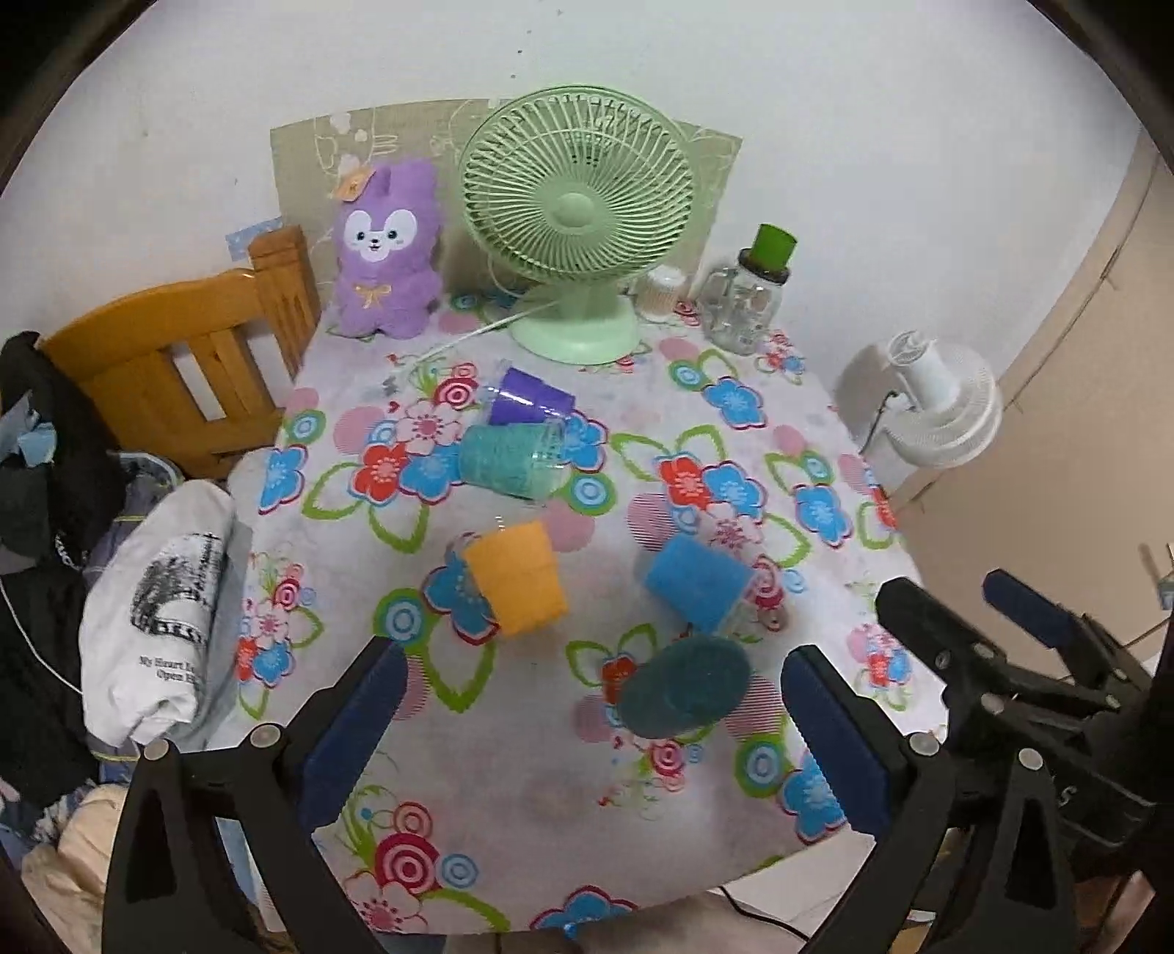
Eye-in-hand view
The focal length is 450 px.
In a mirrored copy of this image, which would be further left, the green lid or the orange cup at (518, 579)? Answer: The green lid.
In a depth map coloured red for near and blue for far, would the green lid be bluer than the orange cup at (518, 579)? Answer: Yes.
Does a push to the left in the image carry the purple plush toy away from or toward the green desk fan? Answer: Away from.
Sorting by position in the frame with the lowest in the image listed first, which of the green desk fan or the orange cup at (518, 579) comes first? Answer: The orange cup.
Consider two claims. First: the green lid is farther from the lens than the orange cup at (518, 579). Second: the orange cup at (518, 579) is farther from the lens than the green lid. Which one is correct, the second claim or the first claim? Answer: The first claim.
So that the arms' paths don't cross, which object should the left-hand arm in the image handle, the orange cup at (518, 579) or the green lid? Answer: The orange cup.
